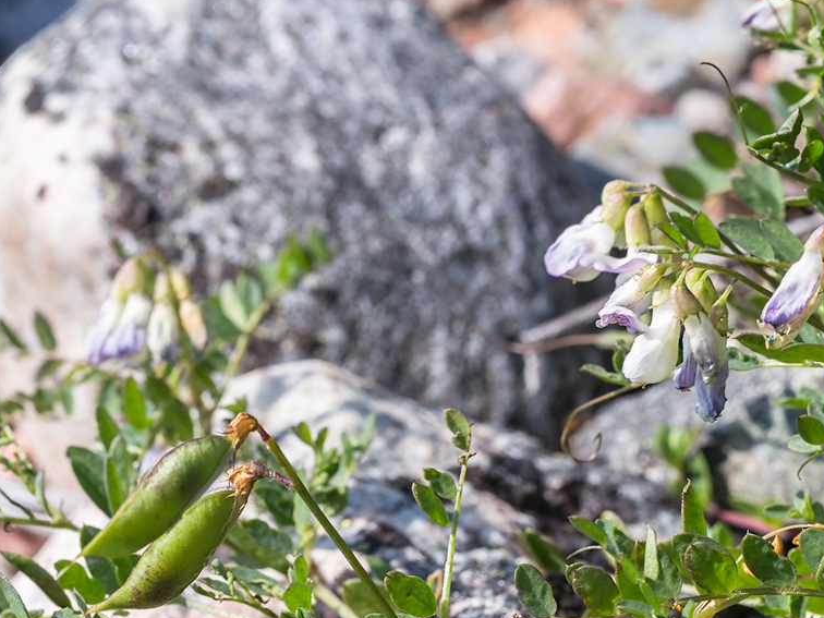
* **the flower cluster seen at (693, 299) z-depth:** 22.7 centimetres
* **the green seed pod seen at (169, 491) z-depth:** 21.8 centimetres
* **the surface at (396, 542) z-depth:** 31.3 centimetres
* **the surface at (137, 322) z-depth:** 32.6 centimetres
